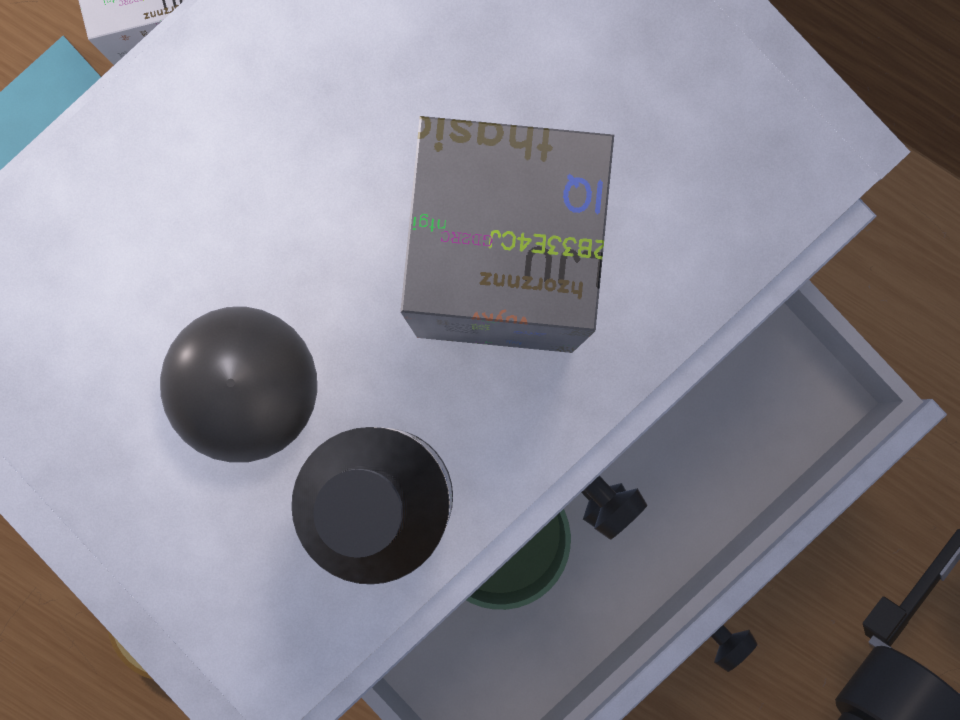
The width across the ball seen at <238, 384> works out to 7 centimeters.
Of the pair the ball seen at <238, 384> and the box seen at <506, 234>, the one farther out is the ball.
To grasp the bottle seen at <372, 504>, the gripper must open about 6 centimeters.
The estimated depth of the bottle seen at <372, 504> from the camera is 81 centimeters.
